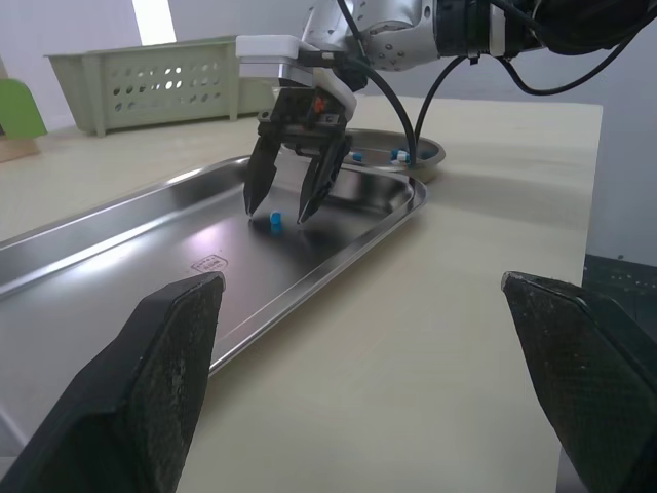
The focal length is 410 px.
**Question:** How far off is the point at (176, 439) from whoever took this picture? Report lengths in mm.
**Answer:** Looks like 70mm.

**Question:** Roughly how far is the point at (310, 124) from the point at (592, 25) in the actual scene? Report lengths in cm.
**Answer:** Roughly 20.4cm.

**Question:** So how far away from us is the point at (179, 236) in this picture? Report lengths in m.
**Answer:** That's 0.300m.

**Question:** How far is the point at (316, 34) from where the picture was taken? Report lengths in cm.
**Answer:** It's 32.5cm away.

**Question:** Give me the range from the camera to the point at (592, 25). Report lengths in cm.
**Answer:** The depth is 27.0cm.

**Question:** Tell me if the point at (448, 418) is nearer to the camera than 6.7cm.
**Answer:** No.

